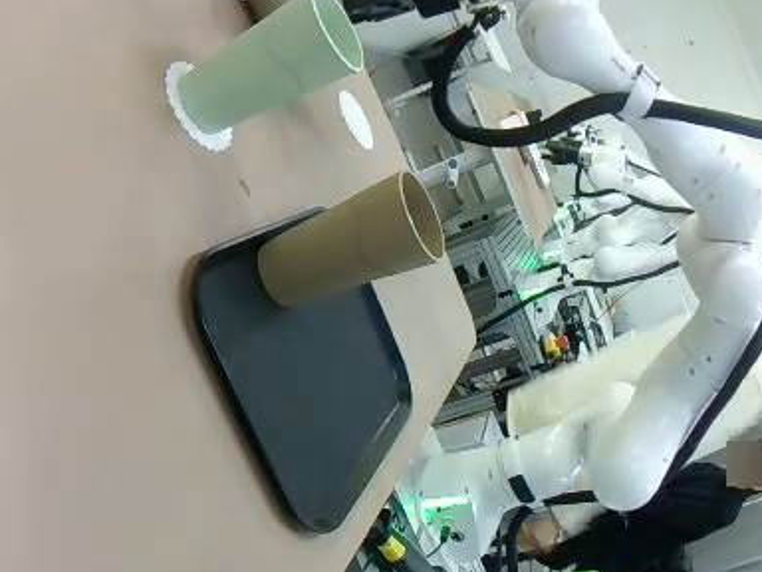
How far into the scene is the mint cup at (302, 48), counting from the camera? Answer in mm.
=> 577 mm or so.
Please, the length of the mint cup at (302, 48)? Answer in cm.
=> Around 17.5 cm, longest side.
